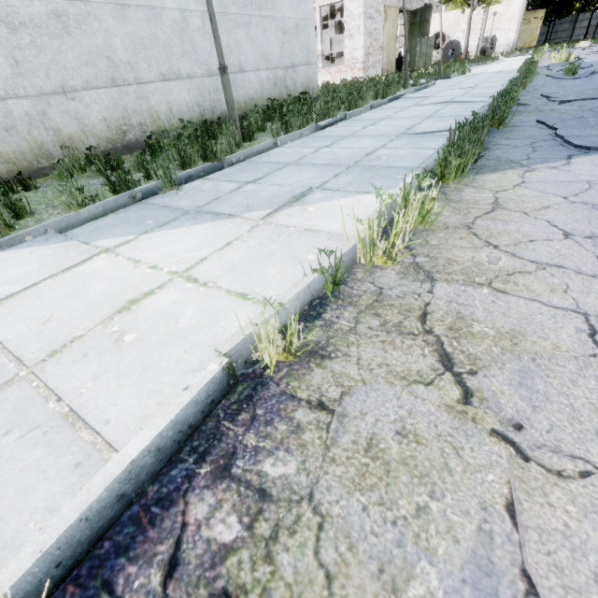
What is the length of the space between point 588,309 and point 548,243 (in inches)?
27.9

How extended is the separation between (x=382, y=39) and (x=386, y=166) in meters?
23.9

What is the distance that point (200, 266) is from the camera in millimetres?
2266

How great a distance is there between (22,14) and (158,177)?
445 centimetres

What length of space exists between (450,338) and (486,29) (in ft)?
184

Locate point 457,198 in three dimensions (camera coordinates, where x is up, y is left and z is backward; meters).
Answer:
(0.93, -1.47, -2.77)

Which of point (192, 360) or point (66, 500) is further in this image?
point (192, 360)

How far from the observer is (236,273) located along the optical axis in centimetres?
213

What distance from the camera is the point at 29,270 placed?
2.48m

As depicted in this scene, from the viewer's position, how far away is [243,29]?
8.77m

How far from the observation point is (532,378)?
3.71 feet

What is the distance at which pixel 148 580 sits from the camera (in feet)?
2.76

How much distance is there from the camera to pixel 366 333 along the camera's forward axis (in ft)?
4.98

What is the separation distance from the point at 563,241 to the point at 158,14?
30.3ft

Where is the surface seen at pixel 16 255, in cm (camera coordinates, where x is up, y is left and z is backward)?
(39, 257, -272)

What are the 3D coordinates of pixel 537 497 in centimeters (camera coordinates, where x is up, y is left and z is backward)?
(-58, -70, -87)

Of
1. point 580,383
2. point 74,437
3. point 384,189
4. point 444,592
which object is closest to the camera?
point 444,592

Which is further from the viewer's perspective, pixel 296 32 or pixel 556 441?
pixel 296 32

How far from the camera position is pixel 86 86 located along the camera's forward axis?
239 inches

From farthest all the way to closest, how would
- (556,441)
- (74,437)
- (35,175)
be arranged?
(35,175), (74,437), (556,441)

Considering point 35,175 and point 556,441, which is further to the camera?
point 35,175

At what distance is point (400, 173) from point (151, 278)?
2.99 m

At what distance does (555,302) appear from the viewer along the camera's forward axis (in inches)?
60.8
